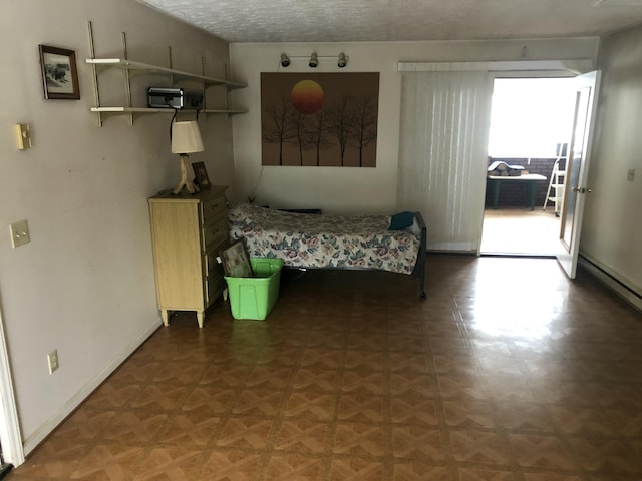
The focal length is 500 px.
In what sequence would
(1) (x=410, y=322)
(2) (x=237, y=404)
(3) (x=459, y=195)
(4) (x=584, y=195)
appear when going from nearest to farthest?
1. (2) (x=237, y=404)
2. (1) (x=410, y=322)
3. (4) (x=584, y=195)
4. (3) (x=459, y=195)

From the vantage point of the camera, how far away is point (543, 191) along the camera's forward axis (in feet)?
29.1

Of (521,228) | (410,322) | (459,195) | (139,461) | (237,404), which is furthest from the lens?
(521,228)

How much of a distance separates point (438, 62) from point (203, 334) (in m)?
3.78

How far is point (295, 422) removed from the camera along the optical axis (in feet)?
8.80

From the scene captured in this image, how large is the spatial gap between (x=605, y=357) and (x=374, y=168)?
3.21 m

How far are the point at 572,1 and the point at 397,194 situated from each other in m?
2.76

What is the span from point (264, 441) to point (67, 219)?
157cm

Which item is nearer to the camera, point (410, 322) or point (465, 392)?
point (465, 392)

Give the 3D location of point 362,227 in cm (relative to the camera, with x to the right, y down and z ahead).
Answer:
(39, -12, 470)

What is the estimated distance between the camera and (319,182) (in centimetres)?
597

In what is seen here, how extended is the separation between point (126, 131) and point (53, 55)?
828mm

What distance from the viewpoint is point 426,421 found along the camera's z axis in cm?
269

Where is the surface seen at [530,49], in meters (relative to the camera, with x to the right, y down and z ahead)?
(2.24, -2.04, 5.35)

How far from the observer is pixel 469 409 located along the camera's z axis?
2797 millimetres

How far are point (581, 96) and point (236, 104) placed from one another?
370 cm

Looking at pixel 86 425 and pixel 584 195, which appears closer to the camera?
pixel 86 425

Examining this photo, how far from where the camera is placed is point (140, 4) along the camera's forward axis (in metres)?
3.48

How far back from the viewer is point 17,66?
2295 mm

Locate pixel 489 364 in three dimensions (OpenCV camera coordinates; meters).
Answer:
(1.11, 0.82, 3.31)

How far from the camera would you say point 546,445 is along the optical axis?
2.49 m

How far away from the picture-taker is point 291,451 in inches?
96.6

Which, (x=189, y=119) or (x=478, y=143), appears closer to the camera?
(x=189, y=119)
